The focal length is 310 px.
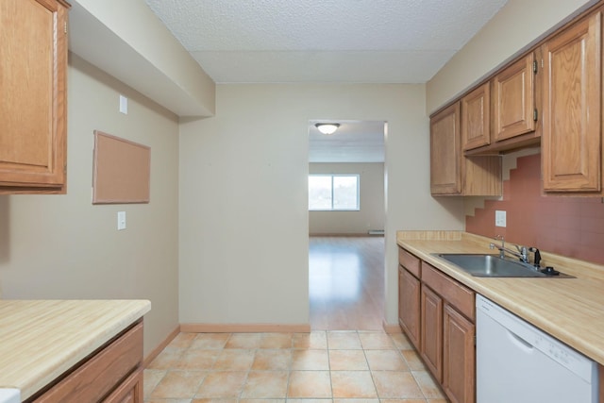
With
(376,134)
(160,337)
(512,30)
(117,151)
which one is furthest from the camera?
(376,134)

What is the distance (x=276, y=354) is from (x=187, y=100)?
226cm

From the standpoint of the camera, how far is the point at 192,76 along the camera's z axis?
244cm

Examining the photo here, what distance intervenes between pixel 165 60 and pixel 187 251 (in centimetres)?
178

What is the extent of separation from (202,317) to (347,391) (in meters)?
1.61

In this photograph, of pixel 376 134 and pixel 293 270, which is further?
pixel 376 134

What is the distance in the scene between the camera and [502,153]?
2395 mm

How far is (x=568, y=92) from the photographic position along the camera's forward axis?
1370 mm

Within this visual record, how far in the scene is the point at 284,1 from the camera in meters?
1.75

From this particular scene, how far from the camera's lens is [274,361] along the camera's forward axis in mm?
2502

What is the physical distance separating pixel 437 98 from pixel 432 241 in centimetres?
132

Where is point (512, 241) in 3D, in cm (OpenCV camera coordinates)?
(161, 30, 234)

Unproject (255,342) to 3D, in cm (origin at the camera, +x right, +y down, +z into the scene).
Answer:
(-43, 130, 284)

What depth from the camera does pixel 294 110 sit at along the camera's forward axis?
9.95 feet

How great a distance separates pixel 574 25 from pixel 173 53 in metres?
2.24

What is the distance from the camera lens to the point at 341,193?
10.3 m

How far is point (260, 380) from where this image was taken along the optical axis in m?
2.26

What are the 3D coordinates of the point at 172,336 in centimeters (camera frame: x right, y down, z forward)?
(-122, 127, 287)

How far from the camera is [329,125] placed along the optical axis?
4.27 metres

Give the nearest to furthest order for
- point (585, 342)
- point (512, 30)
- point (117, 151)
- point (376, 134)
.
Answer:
point (585, 342), point (512, 30), point (117, 151), point (376, 134)

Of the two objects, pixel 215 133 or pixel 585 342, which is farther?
pixel 215 133

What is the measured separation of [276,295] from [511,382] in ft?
6.87
